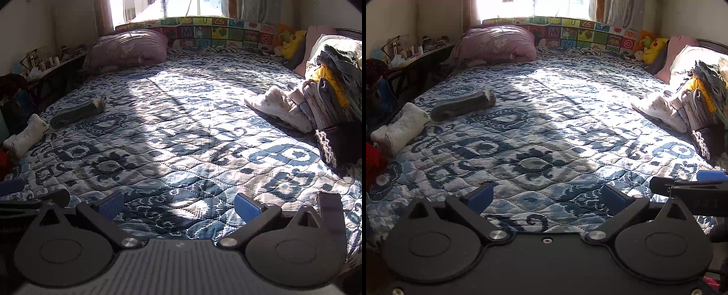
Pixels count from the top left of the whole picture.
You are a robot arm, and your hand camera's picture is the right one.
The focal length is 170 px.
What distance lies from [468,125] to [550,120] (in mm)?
267

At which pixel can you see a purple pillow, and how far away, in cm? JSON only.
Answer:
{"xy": [495, 44], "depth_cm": 108.9}

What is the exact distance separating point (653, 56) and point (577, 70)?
3.410 feet

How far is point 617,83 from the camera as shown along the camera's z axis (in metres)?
0.917

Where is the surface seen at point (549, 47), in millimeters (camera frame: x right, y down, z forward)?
(18, -1092, 1641)

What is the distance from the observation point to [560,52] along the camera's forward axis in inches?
62.68

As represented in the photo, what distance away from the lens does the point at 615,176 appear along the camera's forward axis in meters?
0.361

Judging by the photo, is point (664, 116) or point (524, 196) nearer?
point (524, 196)

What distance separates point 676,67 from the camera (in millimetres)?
848

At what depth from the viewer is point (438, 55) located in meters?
1.309

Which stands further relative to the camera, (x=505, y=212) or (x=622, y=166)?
(x=622, y=166)

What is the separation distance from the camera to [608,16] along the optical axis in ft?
4.404

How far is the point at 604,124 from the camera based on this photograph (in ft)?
1.741

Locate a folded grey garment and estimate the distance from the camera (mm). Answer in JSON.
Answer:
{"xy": [463, 105], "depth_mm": 549}

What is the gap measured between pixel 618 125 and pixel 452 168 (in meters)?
0.515

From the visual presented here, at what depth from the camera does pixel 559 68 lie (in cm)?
109.9

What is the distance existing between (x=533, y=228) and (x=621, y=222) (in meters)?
0.233

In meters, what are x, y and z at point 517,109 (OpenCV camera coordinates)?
(-0.107, -0.129, 0.583)

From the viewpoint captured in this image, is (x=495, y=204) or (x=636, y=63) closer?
(x=495, y=204)
